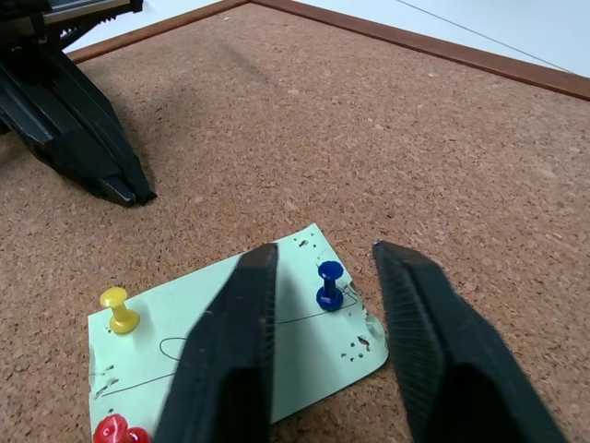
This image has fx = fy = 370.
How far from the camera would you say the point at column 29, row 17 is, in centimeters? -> 13.0cm
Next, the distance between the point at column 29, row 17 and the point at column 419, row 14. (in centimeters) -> 26.5cm
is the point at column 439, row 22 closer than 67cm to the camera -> Yep
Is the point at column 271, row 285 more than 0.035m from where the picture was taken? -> Yep
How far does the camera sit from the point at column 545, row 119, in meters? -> 0.154m
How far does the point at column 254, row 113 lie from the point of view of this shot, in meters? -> 0.176m
